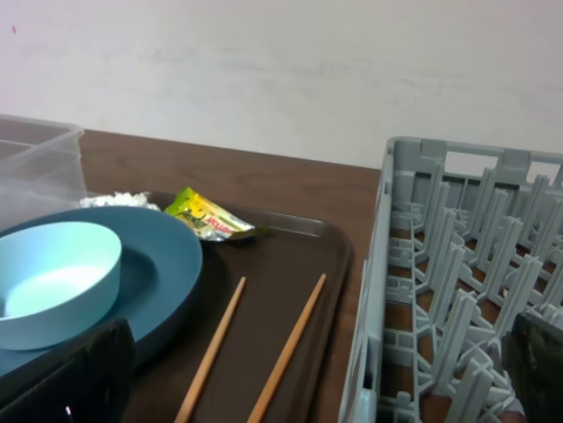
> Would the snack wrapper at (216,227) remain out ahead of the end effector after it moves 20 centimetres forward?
Yep.
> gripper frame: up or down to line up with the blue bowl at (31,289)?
Down.
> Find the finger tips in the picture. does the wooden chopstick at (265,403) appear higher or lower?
Lower.
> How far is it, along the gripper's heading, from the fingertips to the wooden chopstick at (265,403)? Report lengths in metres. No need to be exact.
0.11 metres.
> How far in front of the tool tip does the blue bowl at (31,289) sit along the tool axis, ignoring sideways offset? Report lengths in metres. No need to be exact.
0.19 metres.
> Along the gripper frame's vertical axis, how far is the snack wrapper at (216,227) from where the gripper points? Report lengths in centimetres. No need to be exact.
12 centimetres down.
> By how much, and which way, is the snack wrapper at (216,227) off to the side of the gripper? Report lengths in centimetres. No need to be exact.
11 centimetres to the left.
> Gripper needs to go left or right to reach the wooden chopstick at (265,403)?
Left.
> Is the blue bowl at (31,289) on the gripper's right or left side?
Left.
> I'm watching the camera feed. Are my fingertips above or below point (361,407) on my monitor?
Above.
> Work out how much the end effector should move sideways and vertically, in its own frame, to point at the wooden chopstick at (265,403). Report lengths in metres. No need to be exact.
0.03 metres to the left, 0.15 metres down.
